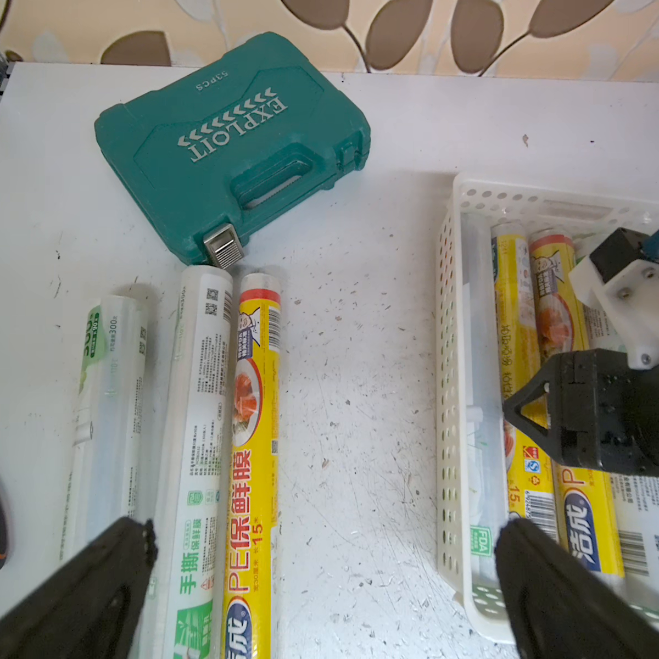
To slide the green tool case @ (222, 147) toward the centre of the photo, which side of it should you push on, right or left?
Left
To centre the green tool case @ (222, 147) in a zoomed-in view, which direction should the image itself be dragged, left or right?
Right
